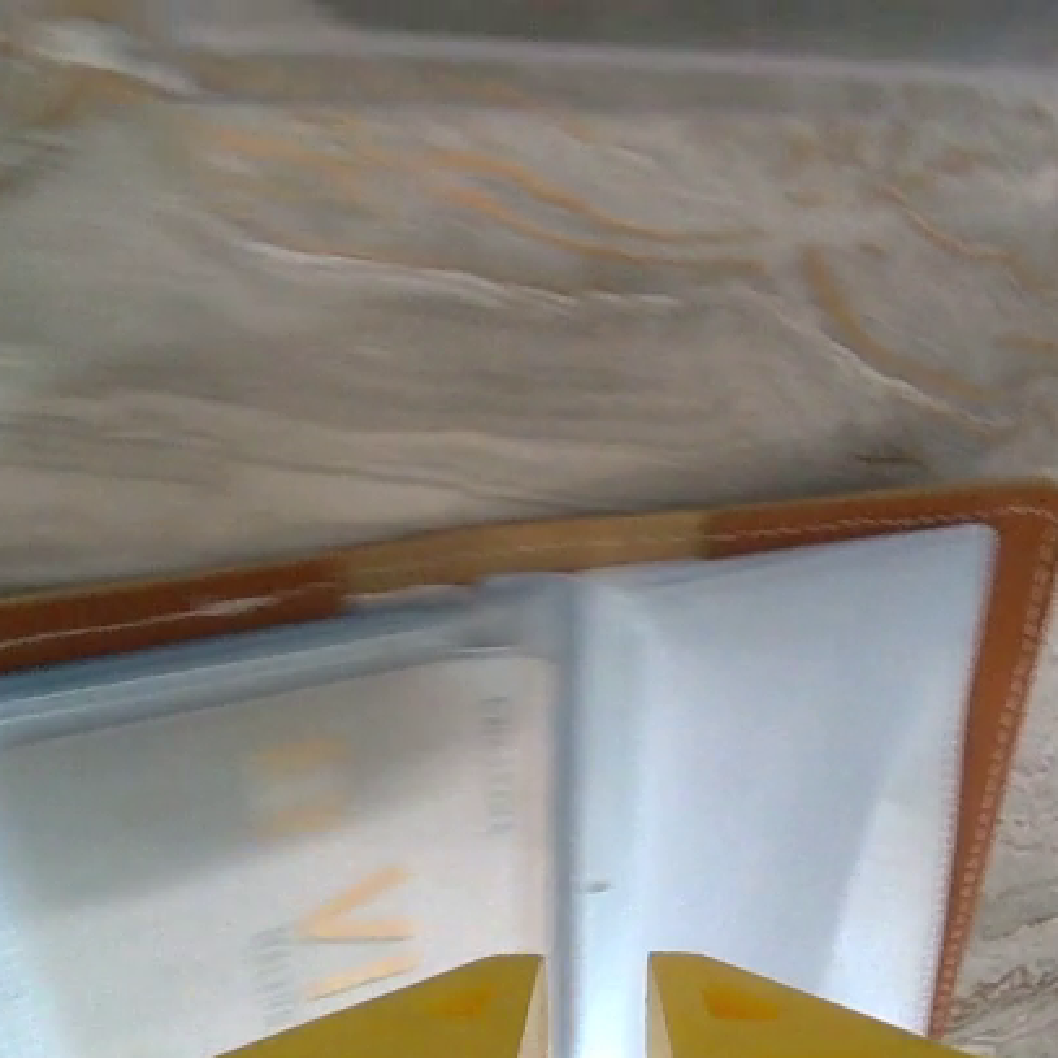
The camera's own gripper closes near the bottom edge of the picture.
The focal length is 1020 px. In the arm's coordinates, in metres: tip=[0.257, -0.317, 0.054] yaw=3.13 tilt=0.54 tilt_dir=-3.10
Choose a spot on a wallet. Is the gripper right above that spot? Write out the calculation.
Wallet: at (76, 843)
Going straight down, the gripper lands at: (465, 844)
Error right in the picture ≈ -0.038 m
Error up in the picture ≈ 0.014 m
Picture right, in the arm's axes = (cos(yaw), sin(yaw)) = (cos(3.13), sin(3.13)) = (-1.000, 0.012)
Picture up, in the arm's axes = (-sin(yaw), cos(yaw)) = (-0.012, -1.000)
Move = error right × picture right + error up × picture up = -0.038 × (-1.000, 0.012) + 0.014 × (-0.012, -1.000) = (0.038, -0.014) m
New position = tip + move = (0.257, -0.317) + (0.038, -0.014) = (0.295, -0.331) m
Distance to move = √(0.038² + (-0.014)²) = 0.040 m
Lined up (within 0.02 m)? 0.040 ≥ 0.02, so no
